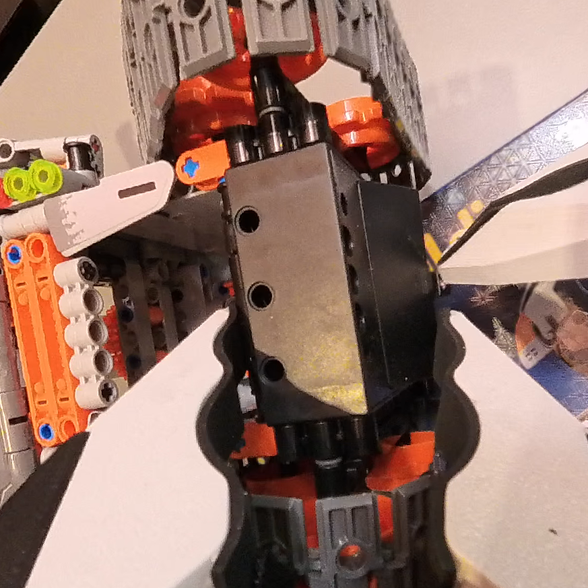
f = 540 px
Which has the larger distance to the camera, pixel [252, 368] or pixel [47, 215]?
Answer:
Pixel [47, 215].
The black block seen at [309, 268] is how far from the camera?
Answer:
Approx. 0.114 m.
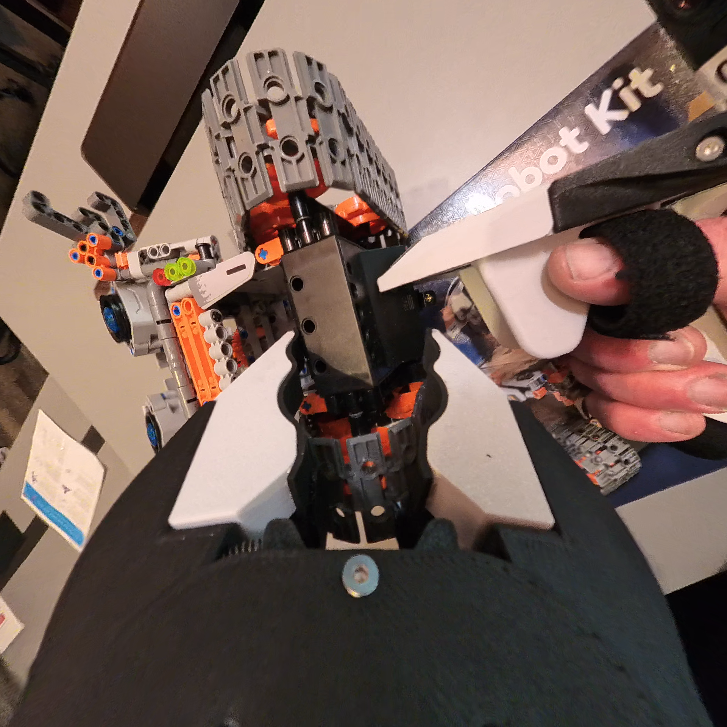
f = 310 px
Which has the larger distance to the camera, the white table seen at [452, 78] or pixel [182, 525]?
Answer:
The white table seen at [452, 78].
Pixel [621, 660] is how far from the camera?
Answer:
Approx. 0.043 m.
